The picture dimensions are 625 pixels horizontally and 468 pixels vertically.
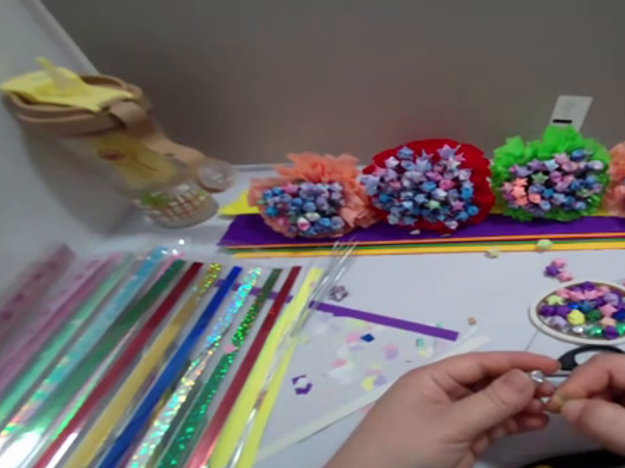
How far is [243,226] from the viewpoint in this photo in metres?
0.504

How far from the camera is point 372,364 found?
1.111ft

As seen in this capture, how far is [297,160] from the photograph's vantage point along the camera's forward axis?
0.440m

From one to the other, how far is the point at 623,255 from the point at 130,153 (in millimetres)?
460

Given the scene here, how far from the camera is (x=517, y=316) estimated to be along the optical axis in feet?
1.072

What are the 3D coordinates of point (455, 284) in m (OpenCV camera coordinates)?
(0.125, 0.060, 0.375)

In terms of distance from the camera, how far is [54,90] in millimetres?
452

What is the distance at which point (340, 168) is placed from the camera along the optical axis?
426 mm

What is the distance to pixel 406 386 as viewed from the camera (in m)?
0.229

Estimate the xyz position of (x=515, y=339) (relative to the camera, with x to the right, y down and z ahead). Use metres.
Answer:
(0.154, 0.111, 0.310)

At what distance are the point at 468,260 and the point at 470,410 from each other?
0.730ft

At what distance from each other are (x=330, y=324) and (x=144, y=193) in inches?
10.44

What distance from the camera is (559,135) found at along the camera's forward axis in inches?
14.37

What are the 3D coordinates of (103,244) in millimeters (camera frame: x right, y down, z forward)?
(-192, 17, 555)

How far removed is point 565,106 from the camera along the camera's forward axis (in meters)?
0.444
